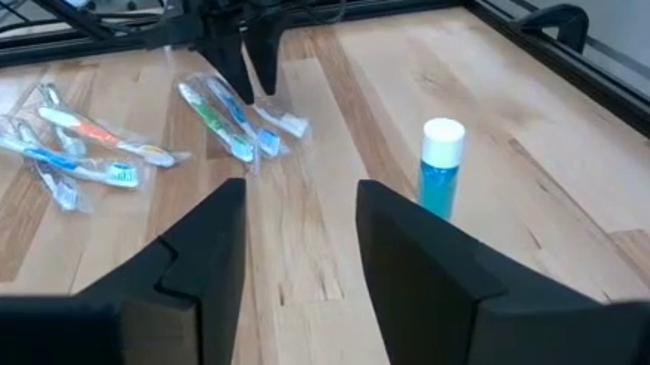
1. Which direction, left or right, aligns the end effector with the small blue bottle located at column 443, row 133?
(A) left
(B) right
(B)
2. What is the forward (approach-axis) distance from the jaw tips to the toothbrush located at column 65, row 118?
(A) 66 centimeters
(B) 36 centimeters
(B)
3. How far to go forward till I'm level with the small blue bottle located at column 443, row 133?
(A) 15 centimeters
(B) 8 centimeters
(A)
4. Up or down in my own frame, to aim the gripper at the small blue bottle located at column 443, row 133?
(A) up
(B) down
(B)
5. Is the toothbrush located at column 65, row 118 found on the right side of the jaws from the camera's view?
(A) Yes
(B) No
(B)
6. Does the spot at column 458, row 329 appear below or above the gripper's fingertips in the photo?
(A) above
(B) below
(B)
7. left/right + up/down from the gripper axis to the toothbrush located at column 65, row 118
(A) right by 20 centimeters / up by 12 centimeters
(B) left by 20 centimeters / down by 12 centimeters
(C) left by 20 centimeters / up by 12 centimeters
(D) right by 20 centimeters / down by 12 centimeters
(B)
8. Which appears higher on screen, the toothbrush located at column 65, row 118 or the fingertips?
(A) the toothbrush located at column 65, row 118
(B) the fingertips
(A)
